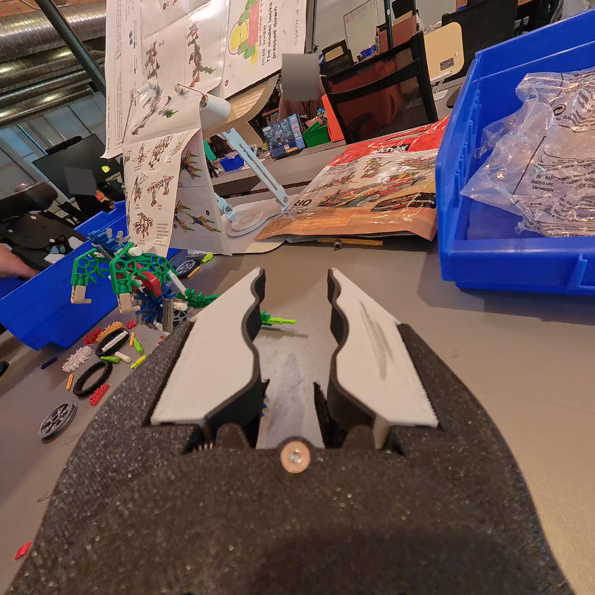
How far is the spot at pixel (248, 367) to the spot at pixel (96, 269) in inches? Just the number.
8.3
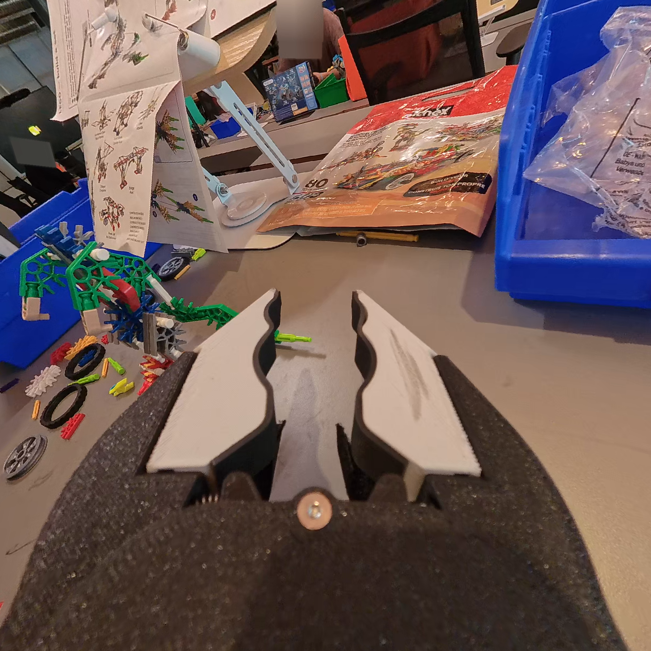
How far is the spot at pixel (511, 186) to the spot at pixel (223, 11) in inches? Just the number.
9.8
